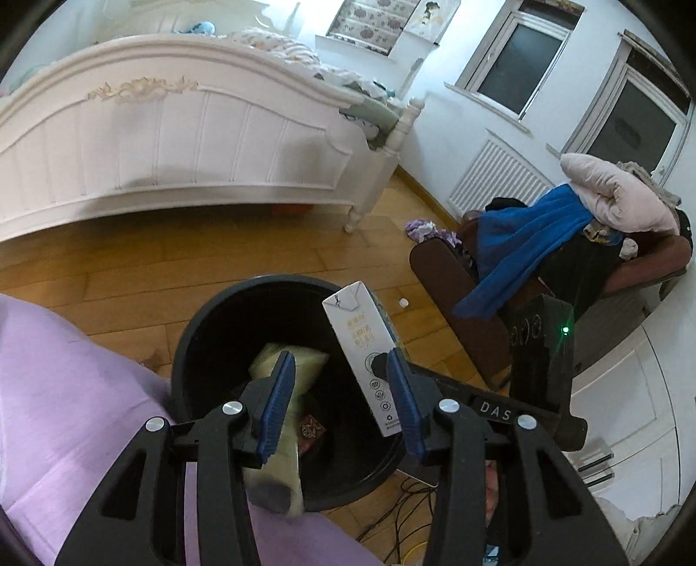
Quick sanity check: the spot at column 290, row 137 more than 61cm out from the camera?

yes

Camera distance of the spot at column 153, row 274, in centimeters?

Maybe 73.9cm.

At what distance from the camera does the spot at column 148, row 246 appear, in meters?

It's 0.791m away.

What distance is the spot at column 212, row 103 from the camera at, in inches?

Somewhere near 21.8in.

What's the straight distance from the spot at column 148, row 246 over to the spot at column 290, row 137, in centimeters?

Approximately 64.1cm.

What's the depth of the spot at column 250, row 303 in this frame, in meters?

Depth: 0.332m.

